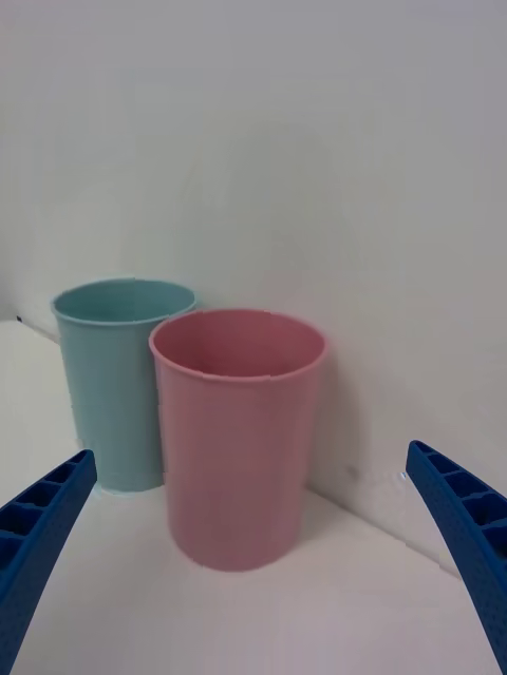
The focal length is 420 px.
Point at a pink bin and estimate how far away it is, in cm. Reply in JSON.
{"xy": [238, 411], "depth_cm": 33.3}
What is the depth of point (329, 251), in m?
0.411
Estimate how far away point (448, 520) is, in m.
0.109
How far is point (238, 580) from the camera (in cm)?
40.3
